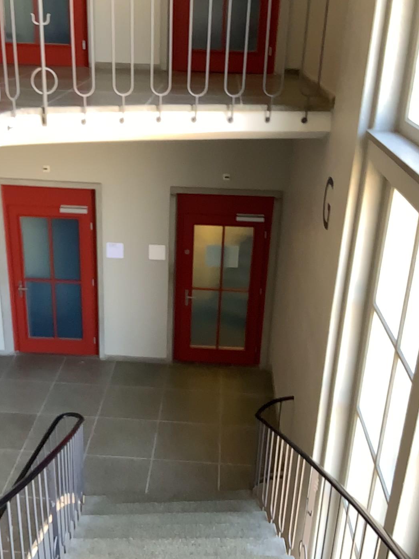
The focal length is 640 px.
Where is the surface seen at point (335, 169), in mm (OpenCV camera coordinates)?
(973, -852, 4994)

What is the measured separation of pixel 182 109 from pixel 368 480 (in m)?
2.97

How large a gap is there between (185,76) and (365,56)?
1368 mm

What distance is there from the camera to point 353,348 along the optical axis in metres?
4.69

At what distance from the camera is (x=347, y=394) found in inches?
187

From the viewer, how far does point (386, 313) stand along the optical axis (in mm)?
4103

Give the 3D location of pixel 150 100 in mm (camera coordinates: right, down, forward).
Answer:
(-453, -1359, 4836)

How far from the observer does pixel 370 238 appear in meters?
4.41

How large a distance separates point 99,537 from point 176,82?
3.41m

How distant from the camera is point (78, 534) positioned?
4618 mm

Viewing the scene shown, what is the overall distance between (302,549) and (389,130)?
2814 millimetres

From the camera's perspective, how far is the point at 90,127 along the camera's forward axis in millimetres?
4691

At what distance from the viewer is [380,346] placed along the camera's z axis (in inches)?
167

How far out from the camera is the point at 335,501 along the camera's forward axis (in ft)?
12.1

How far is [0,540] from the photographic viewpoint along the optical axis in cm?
284

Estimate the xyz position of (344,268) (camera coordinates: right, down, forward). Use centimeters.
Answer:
(98, -8, 471)
